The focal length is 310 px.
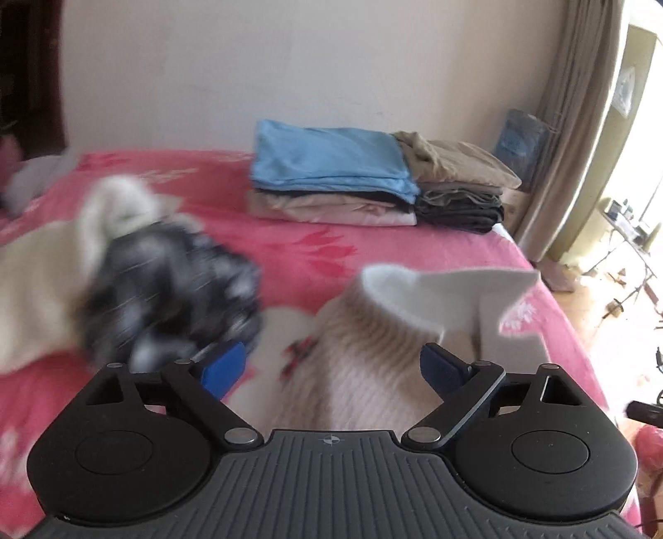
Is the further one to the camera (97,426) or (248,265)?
(248,265)

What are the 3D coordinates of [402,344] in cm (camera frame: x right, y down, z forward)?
(8.0, 6.7, 31.9)

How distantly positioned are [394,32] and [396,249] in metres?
1.103

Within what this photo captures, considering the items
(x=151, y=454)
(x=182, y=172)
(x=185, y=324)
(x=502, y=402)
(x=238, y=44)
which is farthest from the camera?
(x=238, y=44)

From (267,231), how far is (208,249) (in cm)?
20.0

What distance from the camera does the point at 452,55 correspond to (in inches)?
40.23

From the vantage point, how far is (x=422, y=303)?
1.238 feet

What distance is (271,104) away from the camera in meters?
1.162

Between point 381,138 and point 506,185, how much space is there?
0.271 meters

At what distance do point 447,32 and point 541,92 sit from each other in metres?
0.615

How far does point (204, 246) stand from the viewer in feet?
0.872

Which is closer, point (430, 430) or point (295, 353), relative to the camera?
point (430, 430)

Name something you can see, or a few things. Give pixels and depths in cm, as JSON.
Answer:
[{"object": "cream ribbed sweater", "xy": [365, 356], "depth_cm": 31.5}, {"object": "crumpled dark blue-and-white garment", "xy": [174, 290], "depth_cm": 24.8}]

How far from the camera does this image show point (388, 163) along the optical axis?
0.494 metres

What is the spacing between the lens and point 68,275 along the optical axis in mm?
221

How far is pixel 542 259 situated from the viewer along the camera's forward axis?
1.478m

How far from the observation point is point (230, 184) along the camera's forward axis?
52.6 cm

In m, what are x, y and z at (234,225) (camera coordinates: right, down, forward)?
(-0.143, -0.087, 0.456)
